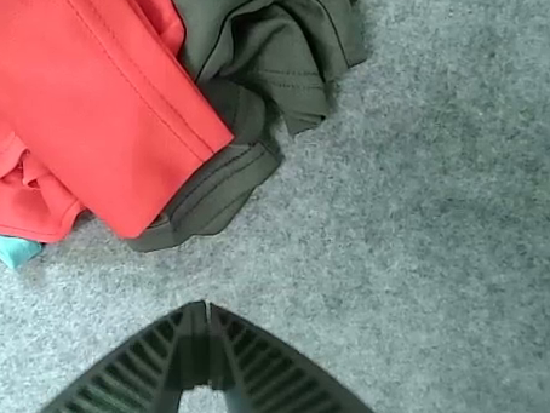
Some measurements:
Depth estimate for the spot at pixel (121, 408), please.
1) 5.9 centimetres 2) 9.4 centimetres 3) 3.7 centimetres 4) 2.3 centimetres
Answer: 2
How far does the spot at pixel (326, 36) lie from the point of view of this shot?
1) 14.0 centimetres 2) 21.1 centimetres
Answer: 2
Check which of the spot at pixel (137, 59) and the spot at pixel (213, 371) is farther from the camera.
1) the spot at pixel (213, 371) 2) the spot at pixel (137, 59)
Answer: 2
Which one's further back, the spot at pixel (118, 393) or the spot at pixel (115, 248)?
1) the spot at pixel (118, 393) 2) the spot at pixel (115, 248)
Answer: 2
